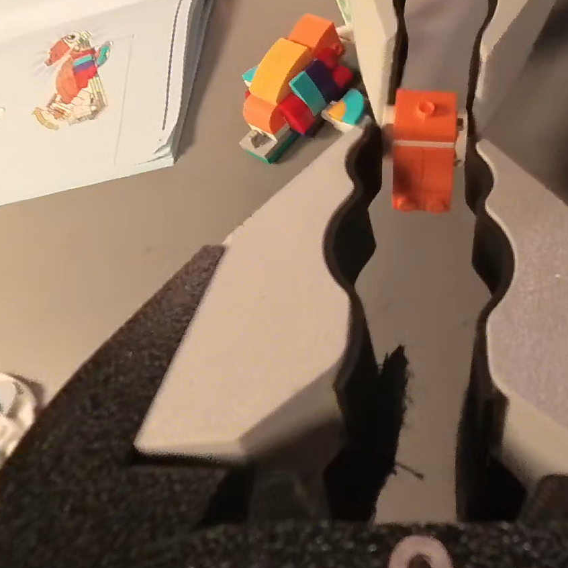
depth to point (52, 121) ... 29.3 centimeters
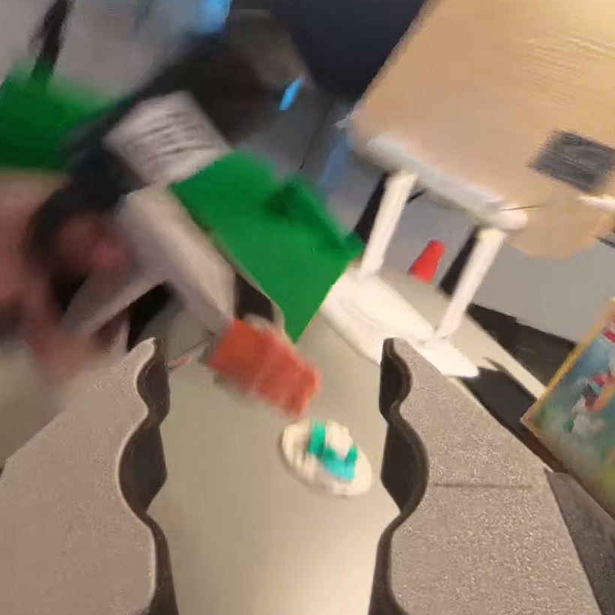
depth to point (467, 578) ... 7.2 centimeters
